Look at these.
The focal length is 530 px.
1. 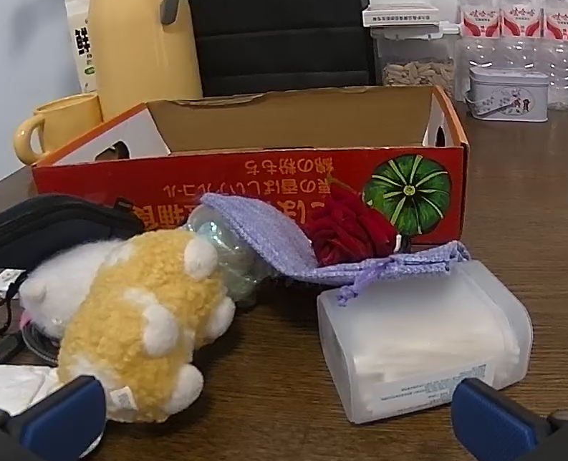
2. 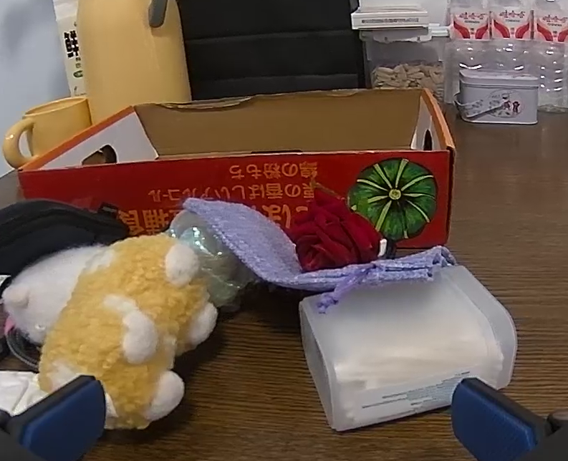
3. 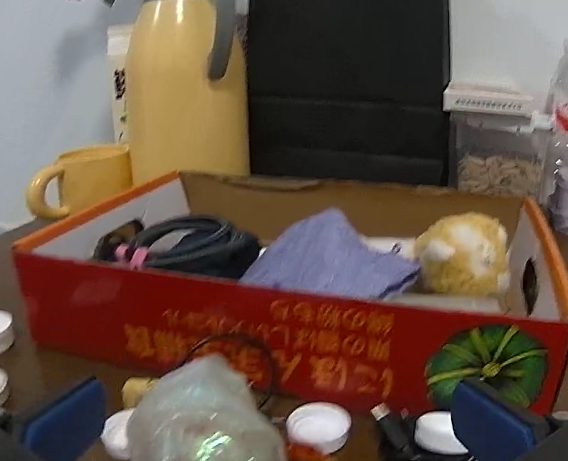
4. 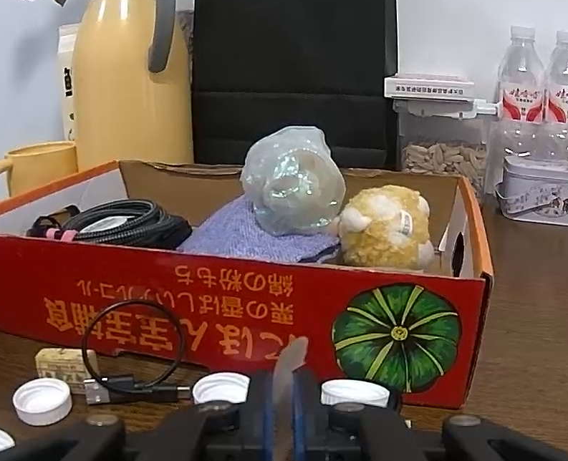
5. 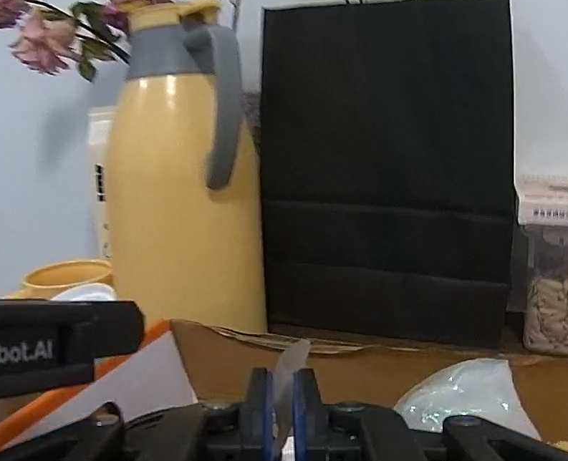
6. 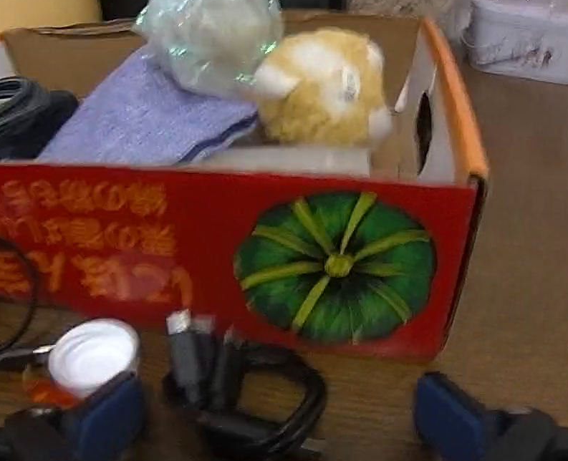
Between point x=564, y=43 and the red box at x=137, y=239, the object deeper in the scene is point x=564, y=43.
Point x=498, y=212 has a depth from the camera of 10 in.
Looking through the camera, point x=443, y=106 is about 8 in away.
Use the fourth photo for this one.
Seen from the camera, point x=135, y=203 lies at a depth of 16 in.
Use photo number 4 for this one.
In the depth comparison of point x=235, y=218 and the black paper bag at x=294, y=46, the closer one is point x=235, y=218.
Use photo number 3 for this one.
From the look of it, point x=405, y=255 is 13 in from the camera.
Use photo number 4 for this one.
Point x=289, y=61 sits 25 in from the camera.
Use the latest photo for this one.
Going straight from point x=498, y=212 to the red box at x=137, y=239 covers 7 in.
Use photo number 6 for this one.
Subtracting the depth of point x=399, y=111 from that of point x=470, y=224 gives -8 in.
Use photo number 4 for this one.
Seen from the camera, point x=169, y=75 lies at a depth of 22 in.
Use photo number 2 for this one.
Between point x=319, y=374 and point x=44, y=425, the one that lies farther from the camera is point x=319, y=374.
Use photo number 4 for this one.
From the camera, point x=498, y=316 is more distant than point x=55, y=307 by 2 in.
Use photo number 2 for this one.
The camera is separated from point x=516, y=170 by 19 in.
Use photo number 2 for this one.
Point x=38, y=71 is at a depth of 37 in.
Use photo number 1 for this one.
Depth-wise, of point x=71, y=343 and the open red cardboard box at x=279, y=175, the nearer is point x=71, y=343.
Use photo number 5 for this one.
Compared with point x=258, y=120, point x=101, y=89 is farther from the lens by 7 in.
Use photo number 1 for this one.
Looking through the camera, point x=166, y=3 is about 23 in away.
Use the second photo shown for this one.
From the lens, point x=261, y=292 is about 13 in away.
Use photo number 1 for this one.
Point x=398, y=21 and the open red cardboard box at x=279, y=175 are 15 in apart.
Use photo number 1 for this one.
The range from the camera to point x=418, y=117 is 21 in.
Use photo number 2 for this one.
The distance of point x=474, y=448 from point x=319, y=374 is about 4 in.
